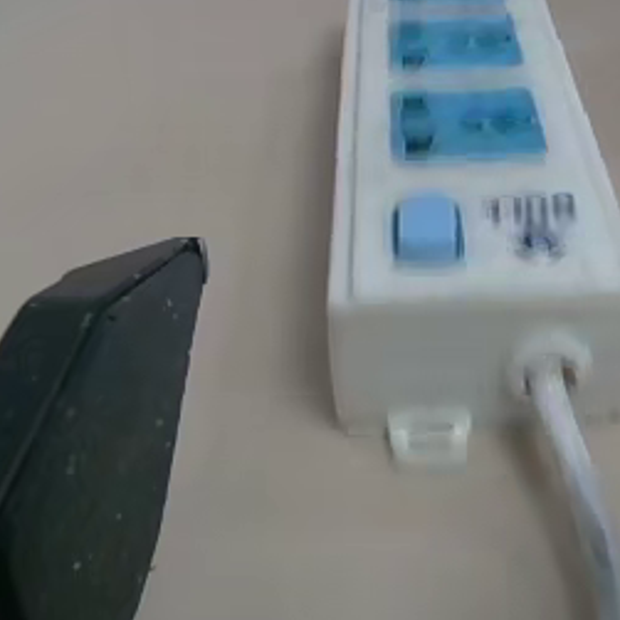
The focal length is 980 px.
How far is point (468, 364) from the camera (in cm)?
17.6
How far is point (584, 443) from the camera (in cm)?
17.1
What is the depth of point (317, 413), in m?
0.19
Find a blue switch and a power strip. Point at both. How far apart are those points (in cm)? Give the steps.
Blue switch: pixel (431, 240), depth ~ 16.9 cm
Power strip: pixel (485, 260), depth ~ 17.1 cm
Gap across the image ~ 1.0 cm
Depth gap = 17.1 - 16.9 = 0.2 cm
Distance = sqrt(gap across the image**2 + depth gap**2) = sqrt(1.0**2 + 0.2**2) = 1.0 cm
